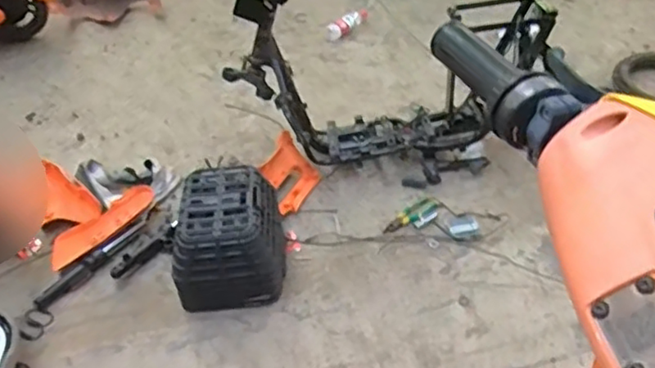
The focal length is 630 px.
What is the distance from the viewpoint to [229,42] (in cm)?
247.0

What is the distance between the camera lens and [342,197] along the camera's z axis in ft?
6.279

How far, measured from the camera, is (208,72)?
2365 mm

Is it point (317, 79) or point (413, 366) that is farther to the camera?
point (317, 79)

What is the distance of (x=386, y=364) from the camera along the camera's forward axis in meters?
1.509

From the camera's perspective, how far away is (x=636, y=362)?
295 mm

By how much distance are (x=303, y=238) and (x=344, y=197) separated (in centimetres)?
20.8

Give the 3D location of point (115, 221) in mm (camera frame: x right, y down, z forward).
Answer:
(-586, 103, 1746)

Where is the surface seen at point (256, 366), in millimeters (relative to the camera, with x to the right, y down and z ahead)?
(-168, 433, 1497)

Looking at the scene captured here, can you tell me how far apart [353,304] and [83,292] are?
2.266 ft

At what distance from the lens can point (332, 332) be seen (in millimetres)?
1563

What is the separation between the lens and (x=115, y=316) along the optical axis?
5.138 feet

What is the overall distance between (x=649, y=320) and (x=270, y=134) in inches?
71.57

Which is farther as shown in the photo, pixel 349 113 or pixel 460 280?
pixel 349 113

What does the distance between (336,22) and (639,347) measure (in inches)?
93.33

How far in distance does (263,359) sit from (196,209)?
39.5 centimetres

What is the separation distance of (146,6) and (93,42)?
0.290m

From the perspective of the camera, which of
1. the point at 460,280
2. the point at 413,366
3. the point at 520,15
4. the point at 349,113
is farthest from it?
the point at 349,113

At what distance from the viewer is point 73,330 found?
5.055 ft

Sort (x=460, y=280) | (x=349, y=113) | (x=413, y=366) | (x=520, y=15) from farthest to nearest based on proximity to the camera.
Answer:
(x=349, y=113) > (x=520, y=15) > (x=460, y=280) > (x=413, y=366)

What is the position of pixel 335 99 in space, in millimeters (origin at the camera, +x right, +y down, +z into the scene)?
(27, -299, 2231)

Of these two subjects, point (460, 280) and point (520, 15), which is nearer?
point (460, 280)

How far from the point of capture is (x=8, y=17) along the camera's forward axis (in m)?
2.290
